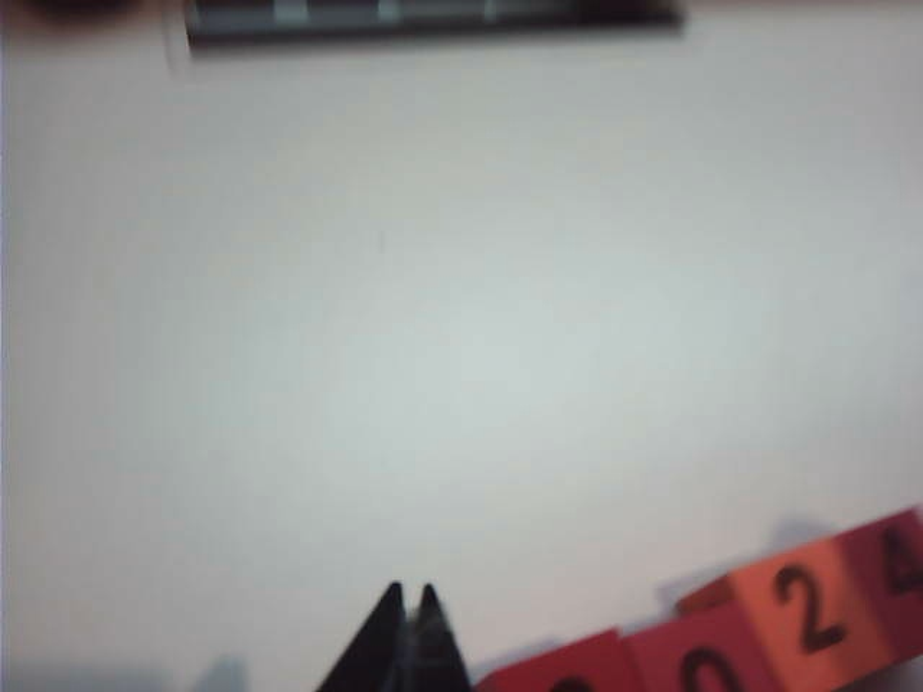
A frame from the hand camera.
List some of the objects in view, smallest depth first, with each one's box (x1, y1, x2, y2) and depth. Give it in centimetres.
1. red number block: [624, 603, 782, 692]; 23.3 cm
2. orange number block: [678, 539, 896, 692]; 24.2 cm
3. red number block: [835, 510, 923, 660]; 26.0 cm

